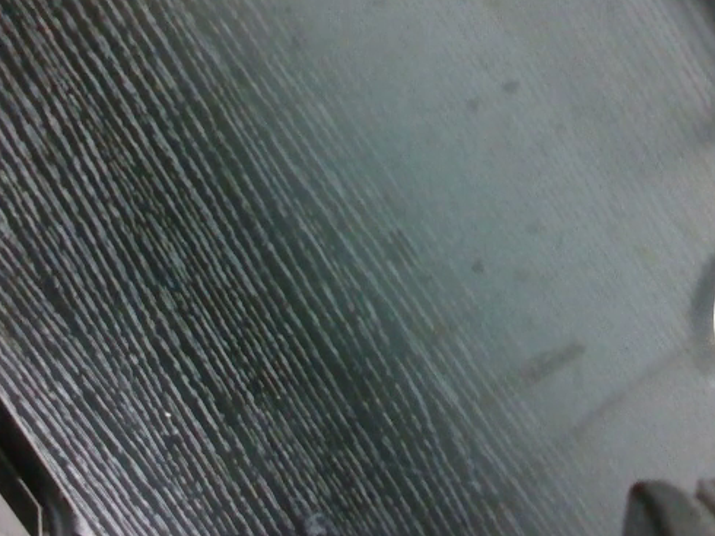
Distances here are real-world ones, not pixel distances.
The point at x=99, y=206 and the point at x=15, y=387 sit about 7 centimetres from each other.
The segment joining the point at x=280, y=76 and the point at x=457, y=40 has a length of 8 centimetres.
Relative to the camera, the point at x=438, y=409 sits at a depth of 35 centimetres.
The camera sees the point at x=165, y=38 at a depth of 33 centimetres.
The point at x=99, y=206 has a depth from the camera of 32 centimetres.
The point at x=291, y=463 has a depth from the camera of 33 centimetres.
The point at x=280, y=76 sits 35 centimetres from the camera.
